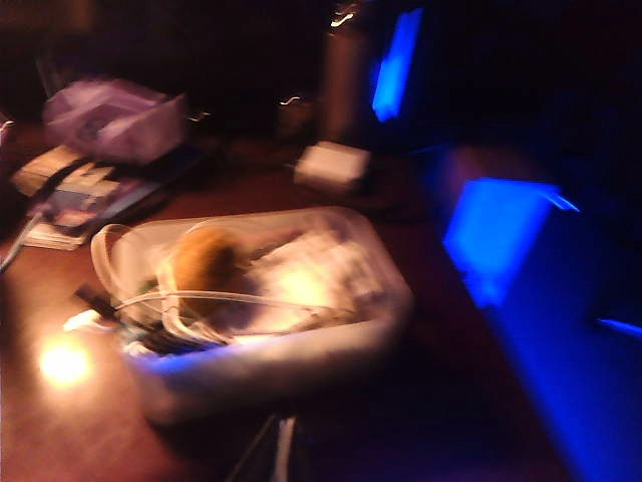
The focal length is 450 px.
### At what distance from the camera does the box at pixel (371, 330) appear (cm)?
roughly 36.3 cm

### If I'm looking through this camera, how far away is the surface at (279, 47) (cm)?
roughly 73.7 cm

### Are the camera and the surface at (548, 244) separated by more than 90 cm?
yes

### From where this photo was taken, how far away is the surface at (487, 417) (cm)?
roughly 40.2 cm

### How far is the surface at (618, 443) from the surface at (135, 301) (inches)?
roughly 54.6 in

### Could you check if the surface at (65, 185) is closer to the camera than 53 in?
yes

